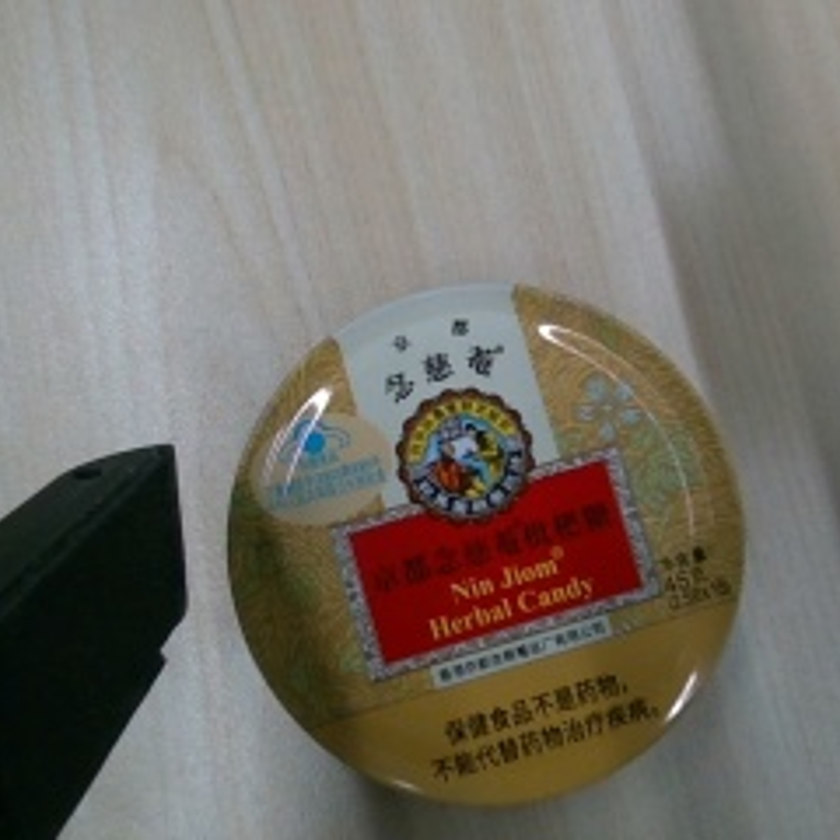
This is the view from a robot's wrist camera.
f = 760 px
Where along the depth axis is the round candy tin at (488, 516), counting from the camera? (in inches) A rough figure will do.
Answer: About 4 in.
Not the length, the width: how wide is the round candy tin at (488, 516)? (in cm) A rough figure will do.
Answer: The round candy tin at (488, 516): about 7 cm.
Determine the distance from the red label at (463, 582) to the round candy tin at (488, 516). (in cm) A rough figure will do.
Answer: Close to 1 cm.
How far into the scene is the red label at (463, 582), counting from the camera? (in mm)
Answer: I'd say 103 mm.
